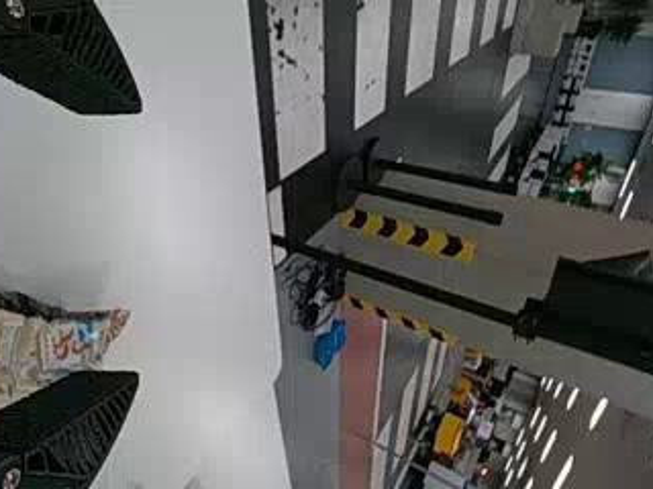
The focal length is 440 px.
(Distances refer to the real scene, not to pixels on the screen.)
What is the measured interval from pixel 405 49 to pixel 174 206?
8.882 feet

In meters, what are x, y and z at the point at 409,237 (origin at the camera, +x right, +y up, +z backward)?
(0.458, 0.040, -2.504)

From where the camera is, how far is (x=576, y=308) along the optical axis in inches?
59.04

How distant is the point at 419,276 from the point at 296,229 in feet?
2.694

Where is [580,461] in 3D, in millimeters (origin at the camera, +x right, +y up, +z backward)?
(4088, -3514, -7292)

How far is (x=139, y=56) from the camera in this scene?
40.7 cm

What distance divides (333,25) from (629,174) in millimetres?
12256

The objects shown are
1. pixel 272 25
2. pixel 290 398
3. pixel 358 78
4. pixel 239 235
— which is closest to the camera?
pixel 239 235

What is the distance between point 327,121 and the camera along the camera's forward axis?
2253mm

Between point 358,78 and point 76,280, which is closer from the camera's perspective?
point 76,280

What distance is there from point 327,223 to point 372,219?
266mm

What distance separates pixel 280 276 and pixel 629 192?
11.179 m

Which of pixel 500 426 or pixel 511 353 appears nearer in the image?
pixel 511 353

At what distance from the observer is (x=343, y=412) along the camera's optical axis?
4.182 metres

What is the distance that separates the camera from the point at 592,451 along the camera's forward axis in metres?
6.939

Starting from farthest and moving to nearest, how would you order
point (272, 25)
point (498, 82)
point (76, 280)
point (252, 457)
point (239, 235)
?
point (498, 82) > point (272, 25) > point (252, 457) > point (239, 235) > point (76, 280)

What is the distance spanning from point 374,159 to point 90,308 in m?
2.556

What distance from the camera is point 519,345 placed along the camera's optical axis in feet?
8.094

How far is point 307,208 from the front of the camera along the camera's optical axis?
92.09 inches

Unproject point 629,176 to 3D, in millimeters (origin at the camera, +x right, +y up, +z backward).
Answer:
(7662, 1739, -11484)

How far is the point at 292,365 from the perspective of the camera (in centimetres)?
282.6

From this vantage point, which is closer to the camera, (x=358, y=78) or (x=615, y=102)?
(x=358, y=78)

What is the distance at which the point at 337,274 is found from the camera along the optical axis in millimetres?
2783
